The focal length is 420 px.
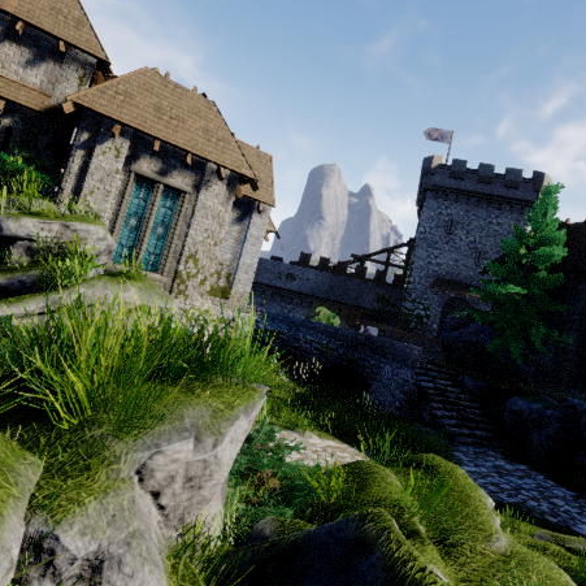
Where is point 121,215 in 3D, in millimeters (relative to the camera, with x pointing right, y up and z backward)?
(-6194, 2912, -15857)

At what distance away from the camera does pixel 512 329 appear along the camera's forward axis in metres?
18.1

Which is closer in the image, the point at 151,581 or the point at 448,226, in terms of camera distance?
the point at 151,581

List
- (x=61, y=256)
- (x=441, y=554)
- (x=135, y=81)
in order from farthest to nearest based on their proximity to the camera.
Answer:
(x=135, y=81)
(x=61, y=256)
(x=441, y=554)

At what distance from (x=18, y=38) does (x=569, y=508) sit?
910 inches

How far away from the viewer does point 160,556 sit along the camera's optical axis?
105 inches

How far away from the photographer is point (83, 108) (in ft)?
49.0

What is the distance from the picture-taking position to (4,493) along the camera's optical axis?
2.22m

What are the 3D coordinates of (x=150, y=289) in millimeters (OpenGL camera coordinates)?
(-3437, 130, -10610)

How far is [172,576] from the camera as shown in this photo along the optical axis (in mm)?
2704

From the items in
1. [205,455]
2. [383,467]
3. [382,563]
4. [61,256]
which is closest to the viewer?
[382,563]

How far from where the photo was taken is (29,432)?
2.99 m

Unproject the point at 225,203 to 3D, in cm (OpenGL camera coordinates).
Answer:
(-277, 384, -1779)

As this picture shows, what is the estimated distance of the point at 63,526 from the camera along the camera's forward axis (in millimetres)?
2230

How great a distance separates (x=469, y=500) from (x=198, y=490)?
377 centimetres

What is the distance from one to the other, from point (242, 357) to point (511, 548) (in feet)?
11.7

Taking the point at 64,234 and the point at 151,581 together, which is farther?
the point at 64,234

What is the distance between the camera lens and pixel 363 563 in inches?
108

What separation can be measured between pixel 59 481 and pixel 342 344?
16.3 metres

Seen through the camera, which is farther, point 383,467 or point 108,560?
point 383,467

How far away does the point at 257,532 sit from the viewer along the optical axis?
4.17 m

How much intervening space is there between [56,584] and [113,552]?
0.85 ft

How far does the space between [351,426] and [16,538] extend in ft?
31.9
